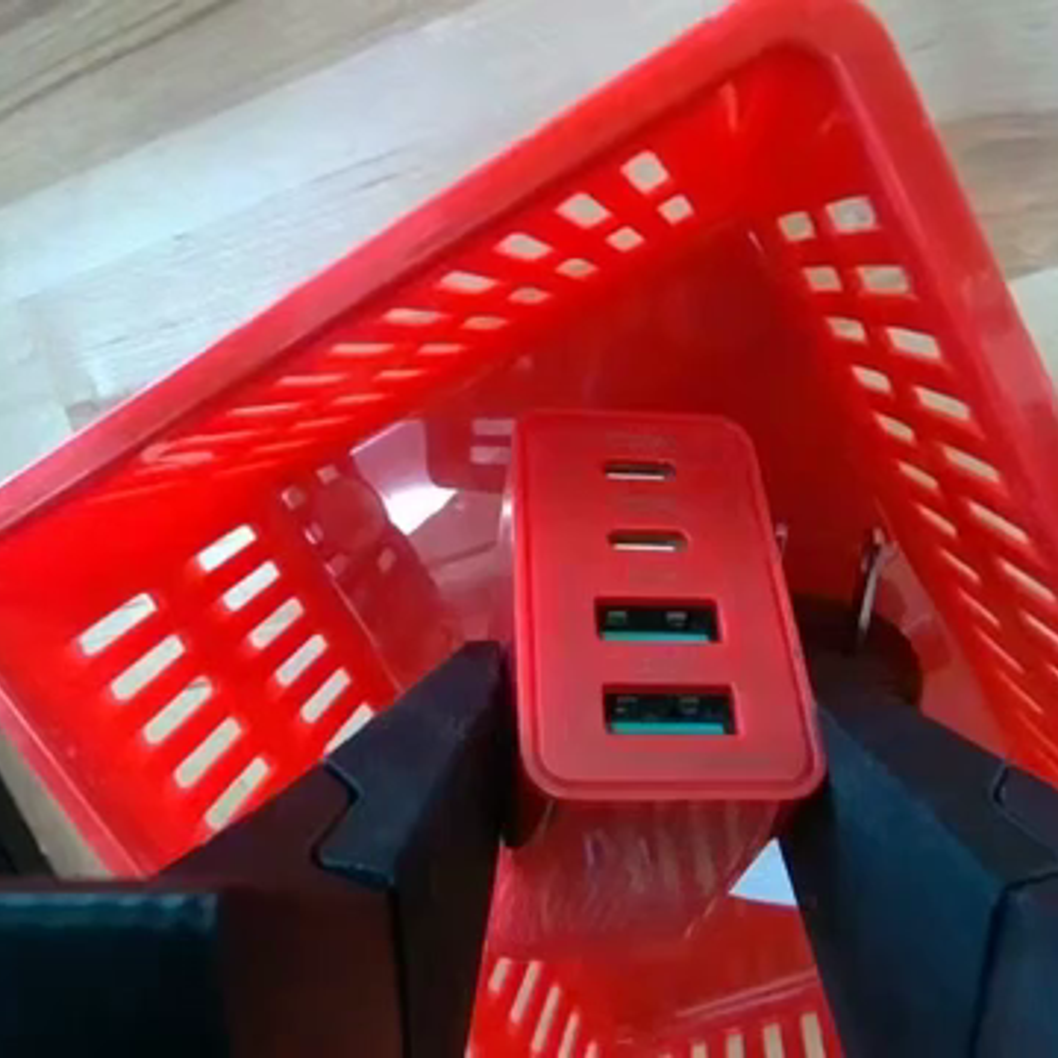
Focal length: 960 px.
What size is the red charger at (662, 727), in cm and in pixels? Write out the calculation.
Real span ≈ 5.9 cm
Endpoints: (656, 940), (673, 417)
Span in pixels = √((673 − 656)² + (940 − 417)²) = 523 px
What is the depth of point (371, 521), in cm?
15.5
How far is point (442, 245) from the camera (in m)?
0.084
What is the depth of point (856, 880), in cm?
7.9
